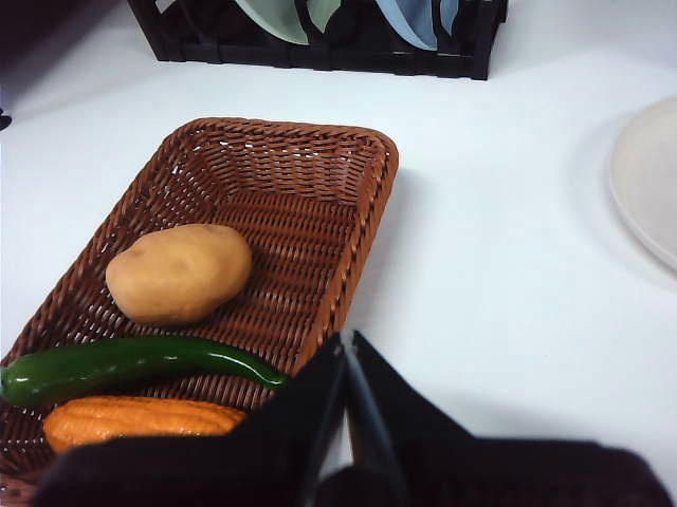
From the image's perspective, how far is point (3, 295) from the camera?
403mm

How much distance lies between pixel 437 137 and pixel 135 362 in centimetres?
31.2

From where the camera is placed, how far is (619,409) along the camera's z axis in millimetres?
275

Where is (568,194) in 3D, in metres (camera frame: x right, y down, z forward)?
(0.174, -0.045, 0.376)

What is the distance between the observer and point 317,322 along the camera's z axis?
268 mm

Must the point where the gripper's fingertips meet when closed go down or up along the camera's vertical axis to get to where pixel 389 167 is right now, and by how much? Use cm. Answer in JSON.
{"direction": "up", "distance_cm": 8.5}

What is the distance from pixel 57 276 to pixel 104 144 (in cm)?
17.7

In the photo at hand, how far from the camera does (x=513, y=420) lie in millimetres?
281

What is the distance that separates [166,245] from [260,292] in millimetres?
75

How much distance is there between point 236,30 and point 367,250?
40.8cm

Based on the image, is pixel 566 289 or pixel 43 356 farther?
pixel 566 289

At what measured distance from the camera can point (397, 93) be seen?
0.49m

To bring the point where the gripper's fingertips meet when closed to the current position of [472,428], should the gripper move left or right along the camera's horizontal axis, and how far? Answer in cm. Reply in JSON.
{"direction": "right", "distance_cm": 7.4}

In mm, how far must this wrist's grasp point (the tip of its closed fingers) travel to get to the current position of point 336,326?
134

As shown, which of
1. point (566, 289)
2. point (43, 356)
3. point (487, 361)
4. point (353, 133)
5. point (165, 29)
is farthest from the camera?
point (165, 29)

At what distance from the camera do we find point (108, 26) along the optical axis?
69.6cm

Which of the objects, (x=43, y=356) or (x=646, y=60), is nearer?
(x=43, y=356)

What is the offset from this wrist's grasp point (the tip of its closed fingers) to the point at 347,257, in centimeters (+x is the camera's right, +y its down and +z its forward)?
(0.0, -2.3, 15.5)

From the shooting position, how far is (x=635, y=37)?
0.48 meters

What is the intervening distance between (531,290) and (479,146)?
0.15 metres

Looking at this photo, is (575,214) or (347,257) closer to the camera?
(347,257)

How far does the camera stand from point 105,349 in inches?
11.12

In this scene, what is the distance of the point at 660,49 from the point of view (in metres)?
0.47

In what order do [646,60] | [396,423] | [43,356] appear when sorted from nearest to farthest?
[396,423] < [43,356] < [646,60]

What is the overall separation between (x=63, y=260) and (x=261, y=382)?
0.24 m

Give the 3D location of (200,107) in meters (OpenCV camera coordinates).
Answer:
(-0.163, -0.162, 0.532)

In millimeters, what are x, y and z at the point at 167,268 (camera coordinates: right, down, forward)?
(-111, 10, 296)
